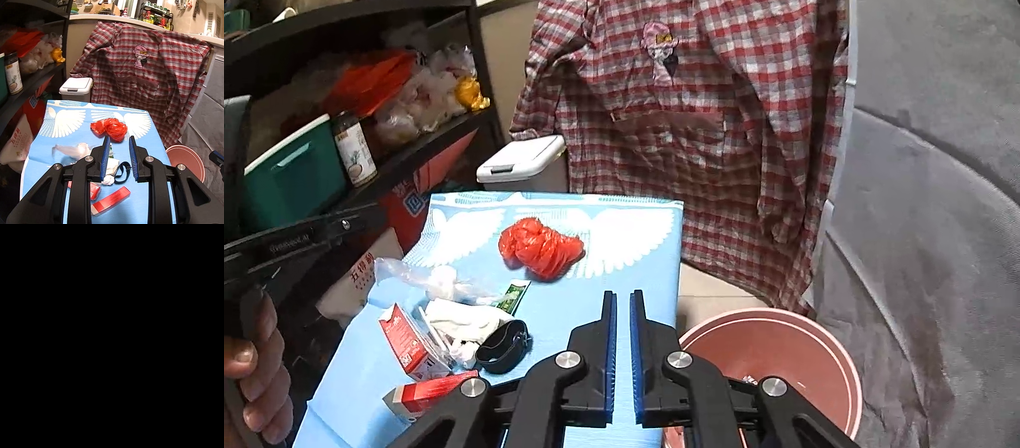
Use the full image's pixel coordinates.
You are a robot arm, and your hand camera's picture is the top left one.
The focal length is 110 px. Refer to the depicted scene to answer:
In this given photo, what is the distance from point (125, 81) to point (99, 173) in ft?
2.289

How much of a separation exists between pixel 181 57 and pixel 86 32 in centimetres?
62.5

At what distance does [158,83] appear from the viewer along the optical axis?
594mm

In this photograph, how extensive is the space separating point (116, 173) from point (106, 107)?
0.292 meters

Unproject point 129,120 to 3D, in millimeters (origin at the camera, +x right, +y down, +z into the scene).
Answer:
(74, 38, 460)

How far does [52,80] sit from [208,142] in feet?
3.466

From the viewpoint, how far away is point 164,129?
71.4 centimetres

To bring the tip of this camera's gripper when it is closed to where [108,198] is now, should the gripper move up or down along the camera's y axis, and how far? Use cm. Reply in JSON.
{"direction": "down", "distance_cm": 15.8}

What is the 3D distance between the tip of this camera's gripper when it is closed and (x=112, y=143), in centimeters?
24.6

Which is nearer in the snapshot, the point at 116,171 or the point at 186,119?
the point at 116,171

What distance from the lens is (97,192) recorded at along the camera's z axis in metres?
0.185

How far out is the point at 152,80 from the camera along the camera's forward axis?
606mm

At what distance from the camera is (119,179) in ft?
0.831

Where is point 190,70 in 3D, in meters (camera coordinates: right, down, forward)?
(0.398, -0.212, 0.402)

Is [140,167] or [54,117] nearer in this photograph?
[140,167]

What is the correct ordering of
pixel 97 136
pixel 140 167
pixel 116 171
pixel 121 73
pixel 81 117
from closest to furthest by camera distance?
pixel 140 167 → pixel 116 171 → pixel 97 136 → pixel 81 117 → pixel 121 73

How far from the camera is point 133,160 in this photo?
0.084 meters

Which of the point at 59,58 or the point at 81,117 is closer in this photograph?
the point at 81,117

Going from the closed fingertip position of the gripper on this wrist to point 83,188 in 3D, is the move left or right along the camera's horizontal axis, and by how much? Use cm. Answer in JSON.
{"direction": "left", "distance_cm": 2.8}

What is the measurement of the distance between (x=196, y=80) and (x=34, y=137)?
0.943m

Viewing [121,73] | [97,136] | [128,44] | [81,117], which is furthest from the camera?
[121,73]

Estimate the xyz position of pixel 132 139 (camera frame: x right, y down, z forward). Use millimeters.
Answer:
(22, 29, 110)

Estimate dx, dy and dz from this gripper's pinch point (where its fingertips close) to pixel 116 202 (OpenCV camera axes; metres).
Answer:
(-0.005, 0.171, 0.045)

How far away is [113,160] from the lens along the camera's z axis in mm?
272

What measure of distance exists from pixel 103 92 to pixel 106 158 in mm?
762

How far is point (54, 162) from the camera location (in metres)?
0.260

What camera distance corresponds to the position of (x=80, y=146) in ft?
0.853
